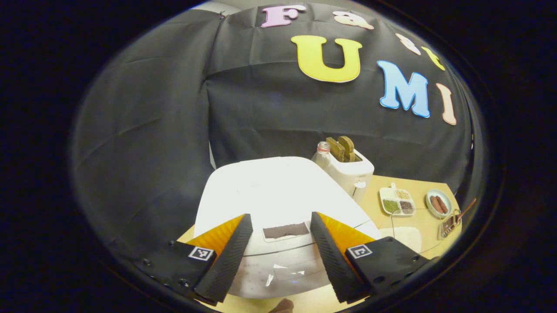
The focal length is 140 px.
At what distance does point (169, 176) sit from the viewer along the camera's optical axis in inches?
22.13

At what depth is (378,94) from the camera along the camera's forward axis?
18.43 inches

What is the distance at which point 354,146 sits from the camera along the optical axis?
0.62 metres

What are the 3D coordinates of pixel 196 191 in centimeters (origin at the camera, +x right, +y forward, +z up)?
(-52.2, 74.4, -22.6)

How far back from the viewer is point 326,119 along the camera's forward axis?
0.61 metres

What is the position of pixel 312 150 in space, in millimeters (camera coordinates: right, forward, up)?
(171, 695, 51)

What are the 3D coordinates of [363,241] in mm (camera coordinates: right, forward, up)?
(66, 76, -74)

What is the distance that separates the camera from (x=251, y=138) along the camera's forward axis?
75.7 centimetres

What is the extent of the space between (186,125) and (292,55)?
2.293 ft

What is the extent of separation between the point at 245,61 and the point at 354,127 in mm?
693

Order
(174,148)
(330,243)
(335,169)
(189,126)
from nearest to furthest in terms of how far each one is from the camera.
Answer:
(330,243)
(335,169)
(174,148)
(189,126)

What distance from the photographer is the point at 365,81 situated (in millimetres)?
461

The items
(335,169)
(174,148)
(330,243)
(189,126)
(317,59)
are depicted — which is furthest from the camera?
(189,126)

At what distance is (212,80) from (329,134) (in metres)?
0.77

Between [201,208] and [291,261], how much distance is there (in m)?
0.15

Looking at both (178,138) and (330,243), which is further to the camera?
(178,138)

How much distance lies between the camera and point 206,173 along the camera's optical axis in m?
0.82

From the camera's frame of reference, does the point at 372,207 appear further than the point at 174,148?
No

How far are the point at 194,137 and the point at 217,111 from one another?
0.22m

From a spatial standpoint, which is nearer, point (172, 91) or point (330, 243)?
point (330, 243)

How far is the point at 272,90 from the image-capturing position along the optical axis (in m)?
0.61

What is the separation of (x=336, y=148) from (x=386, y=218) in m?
0.32

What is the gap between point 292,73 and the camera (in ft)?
1.78
